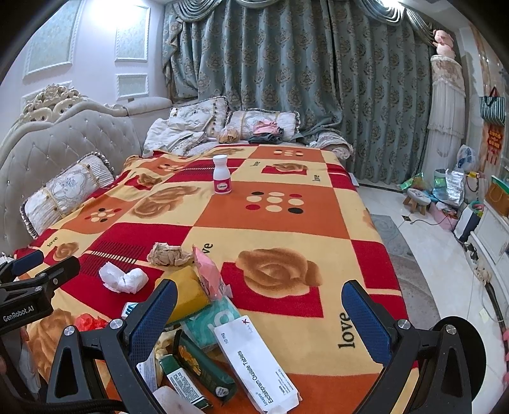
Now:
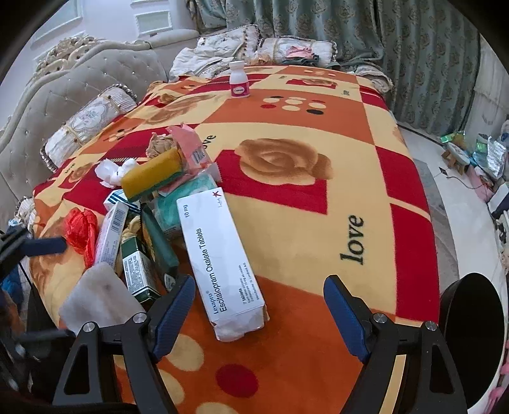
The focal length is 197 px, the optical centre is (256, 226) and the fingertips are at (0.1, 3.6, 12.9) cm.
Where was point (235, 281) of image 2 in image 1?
[275, 382]
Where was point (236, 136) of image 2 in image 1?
[232, 245]
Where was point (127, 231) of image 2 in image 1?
[159, 348]
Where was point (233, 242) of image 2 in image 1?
[267, 357]
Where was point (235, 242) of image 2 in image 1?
[269, 356]
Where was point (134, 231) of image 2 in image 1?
[164, 347]
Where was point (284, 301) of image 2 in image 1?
[306, 385]
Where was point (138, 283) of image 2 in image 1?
[193, 394]
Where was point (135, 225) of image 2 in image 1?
[165, 343]
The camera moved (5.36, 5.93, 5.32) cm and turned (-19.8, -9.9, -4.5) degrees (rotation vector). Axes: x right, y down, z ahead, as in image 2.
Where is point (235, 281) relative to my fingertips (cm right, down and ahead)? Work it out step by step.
In image 1: (275, 382)
Lens distortion: noticeable, but triangulation still works here
Without the rotation = (275, 382) rotated by (19.8, 9.9, 4.5) degrees = (296, 296)
Shift in x = 296 − 235 = 61 px
Pixels from centre = 296 − 256 = 40 px
Depth = (focal length × move right − pixels from centre × move ahead) ÷ shift = (197 × 5.36 − 40 × 5.32) ÷ 61 = (1055.92 − 212.8) ÷ 61 = 843.12 ÷ 61 = 13.8 cm
Right of the camera = (x − centre x) × depth ÷ focal length = (235 − 256) × 13.8 ÷ 197 = -1.5 cm
Down from the camera = (y − centre y) × depth ÷ focal length = (281 − 226) × 13.8 ÷ 197 = 3.9 cm
From the fingertips = (right, down, depth) − fingertips = (-1.5, 3.9, 13.8) − (0.1, 3.6, 12.9) = (-1.6, 0.3, 0.9) cm
Between the fingers? maybe
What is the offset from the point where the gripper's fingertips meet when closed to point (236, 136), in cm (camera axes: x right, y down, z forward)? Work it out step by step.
In image 1: (232, 245)
Lens distortion: too large to triangulate
Depth by eye ≈ 30.0 cm
Right of the camera ≈ -3.2 cm
Down from the camera ≈ -14.9 cm
From the fingertips = (right, down, depth) − fingertips = (-3.2, -14.9, 30.0) − (0.1, 3.6, 12.9) = (-3.3, -18.5, 17.1) cm
Between the fingers? no
